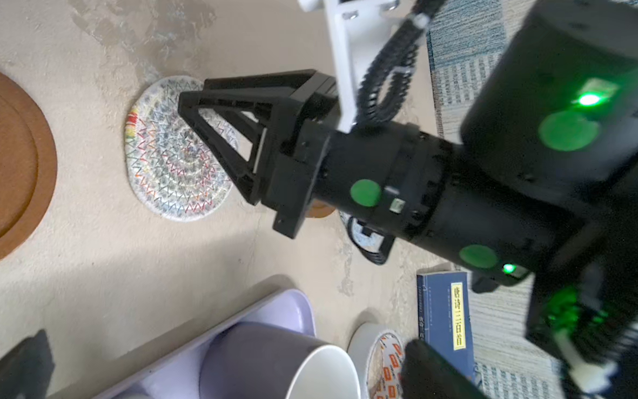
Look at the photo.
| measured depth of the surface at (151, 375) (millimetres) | 242 |
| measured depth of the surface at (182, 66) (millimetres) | 268 |
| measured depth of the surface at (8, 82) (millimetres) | 162 |
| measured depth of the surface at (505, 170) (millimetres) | 175 |
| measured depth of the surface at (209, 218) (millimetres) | 291 |
